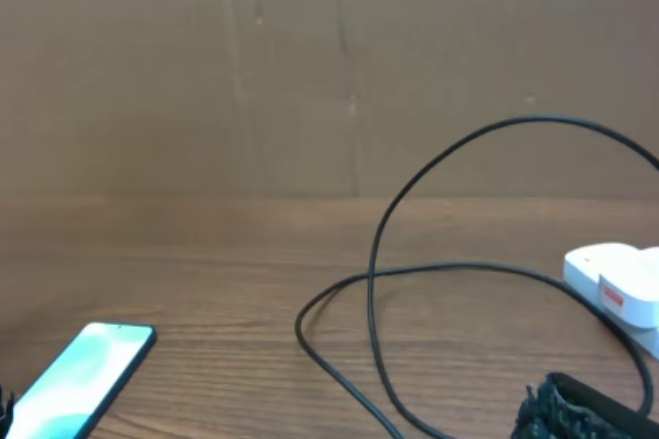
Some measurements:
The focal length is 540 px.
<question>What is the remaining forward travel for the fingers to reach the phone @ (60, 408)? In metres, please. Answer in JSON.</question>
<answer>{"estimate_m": 0.232}</answer>
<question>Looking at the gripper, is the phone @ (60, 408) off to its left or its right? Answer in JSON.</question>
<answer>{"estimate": "left"}</answer>
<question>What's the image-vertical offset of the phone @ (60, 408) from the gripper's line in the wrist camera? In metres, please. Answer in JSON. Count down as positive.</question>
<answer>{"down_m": 0.241}</answer>
